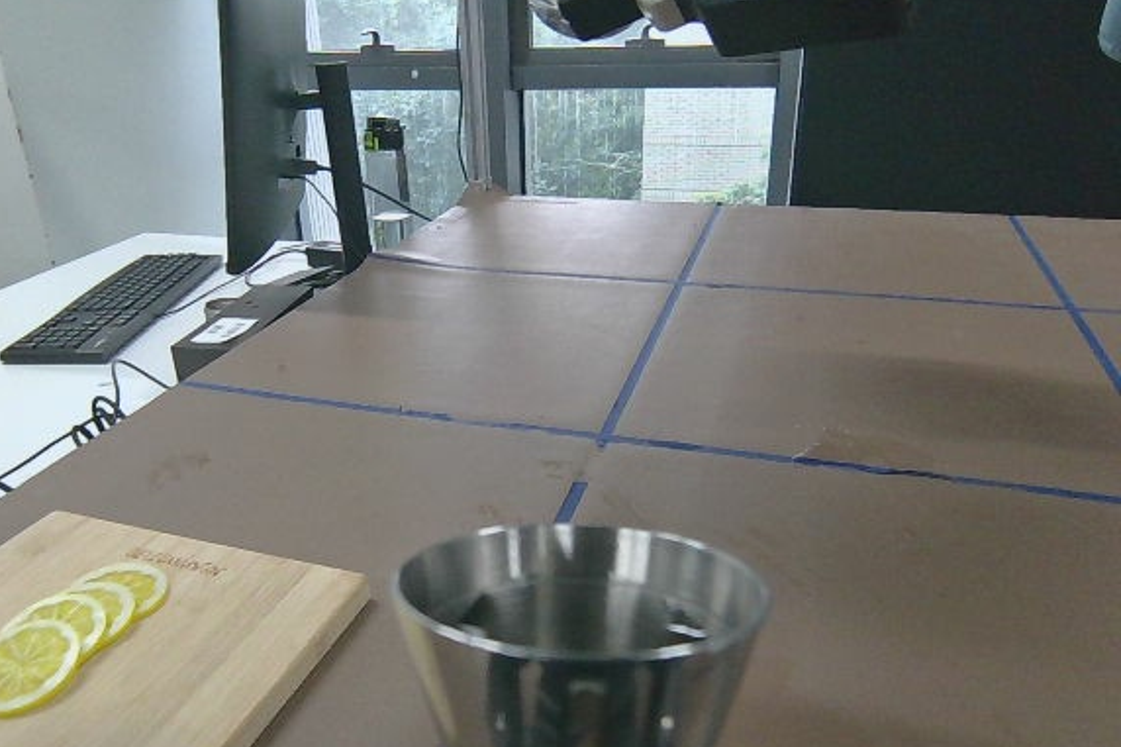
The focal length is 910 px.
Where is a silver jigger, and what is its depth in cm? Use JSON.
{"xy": [514, 602], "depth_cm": 14.1}
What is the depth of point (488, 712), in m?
0.10
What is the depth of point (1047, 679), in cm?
46.3
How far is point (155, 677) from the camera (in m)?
0.46
